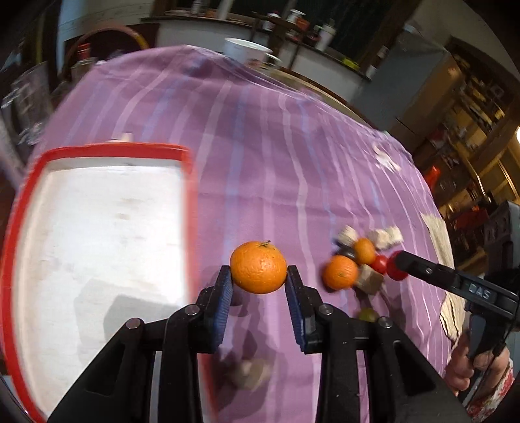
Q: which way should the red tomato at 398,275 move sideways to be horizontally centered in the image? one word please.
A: left
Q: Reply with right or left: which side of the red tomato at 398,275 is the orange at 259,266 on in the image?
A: left
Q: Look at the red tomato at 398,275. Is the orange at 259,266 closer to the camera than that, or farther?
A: closer
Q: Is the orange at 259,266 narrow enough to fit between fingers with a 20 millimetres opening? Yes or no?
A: no
